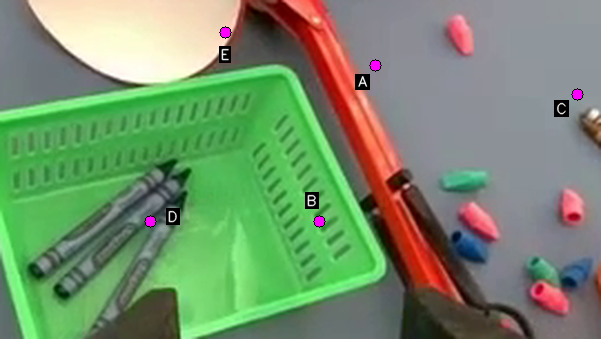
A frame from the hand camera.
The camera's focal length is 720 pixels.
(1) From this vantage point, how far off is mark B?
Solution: 13.4 in.
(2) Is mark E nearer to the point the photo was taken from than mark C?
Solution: Yes.
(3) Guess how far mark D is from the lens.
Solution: 13.5 in.
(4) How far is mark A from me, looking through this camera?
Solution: 17.8 in.
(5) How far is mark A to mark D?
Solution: 7.2 in.
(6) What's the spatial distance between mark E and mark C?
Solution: 10.3 in.
